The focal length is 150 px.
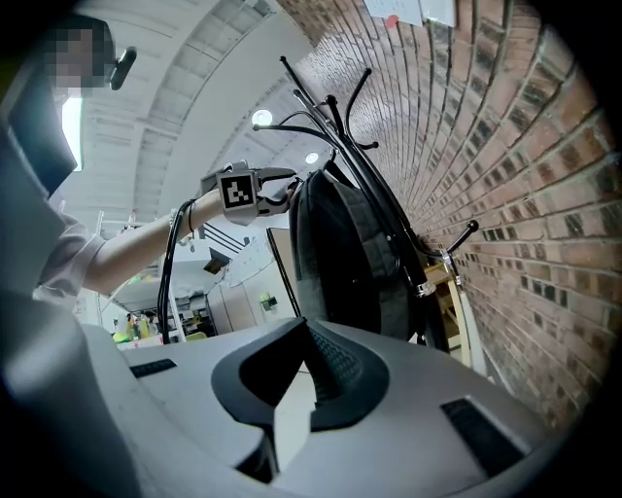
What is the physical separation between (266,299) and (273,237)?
2.439 ft

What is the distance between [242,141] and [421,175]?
179.73 inches

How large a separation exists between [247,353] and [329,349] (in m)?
0.047

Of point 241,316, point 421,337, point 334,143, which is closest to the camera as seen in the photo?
point 421,337

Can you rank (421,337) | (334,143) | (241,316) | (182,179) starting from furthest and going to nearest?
(241,316) → (182,179) → (334,143) → (421,337)

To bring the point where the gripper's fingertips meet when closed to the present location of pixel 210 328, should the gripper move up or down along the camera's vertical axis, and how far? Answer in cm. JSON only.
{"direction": "down", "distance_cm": 195.6}

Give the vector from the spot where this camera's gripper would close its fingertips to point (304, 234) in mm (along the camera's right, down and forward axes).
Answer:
(-3, -73, 130)

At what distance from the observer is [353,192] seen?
0.291 meters

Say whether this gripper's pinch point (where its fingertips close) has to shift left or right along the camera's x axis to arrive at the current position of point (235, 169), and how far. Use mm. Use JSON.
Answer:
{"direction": "left", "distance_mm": 117}

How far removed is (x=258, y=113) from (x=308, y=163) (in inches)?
111.09

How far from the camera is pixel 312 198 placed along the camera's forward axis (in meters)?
0.260

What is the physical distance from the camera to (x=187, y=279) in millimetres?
3115

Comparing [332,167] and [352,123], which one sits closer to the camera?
[332,167]

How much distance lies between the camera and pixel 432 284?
23.6cm

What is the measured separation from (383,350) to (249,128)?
16.009ft

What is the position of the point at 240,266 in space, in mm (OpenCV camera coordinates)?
(-1042, 298, 2056)

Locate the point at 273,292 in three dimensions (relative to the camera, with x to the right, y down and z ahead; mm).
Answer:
(-424, 519, 1615)

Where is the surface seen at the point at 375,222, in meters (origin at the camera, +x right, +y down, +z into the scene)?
(0.128, -0.049, 0.274)

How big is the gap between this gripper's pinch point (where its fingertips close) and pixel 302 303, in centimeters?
12.1

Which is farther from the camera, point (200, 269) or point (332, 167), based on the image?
point (200, 269)

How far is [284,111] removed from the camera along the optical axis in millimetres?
3178

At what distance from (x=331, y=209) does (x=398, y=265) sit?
0.540 ft

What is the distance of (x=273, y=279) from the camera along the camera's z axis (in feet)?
5.308

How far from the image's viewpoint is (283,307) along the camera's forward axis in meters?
1.529

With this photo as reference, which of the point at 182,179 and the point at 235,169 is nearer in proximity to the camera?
the point at 235,169

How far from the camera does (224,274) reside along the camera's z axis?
242.6 cm

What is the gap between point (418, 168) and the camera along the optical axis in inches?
30.66
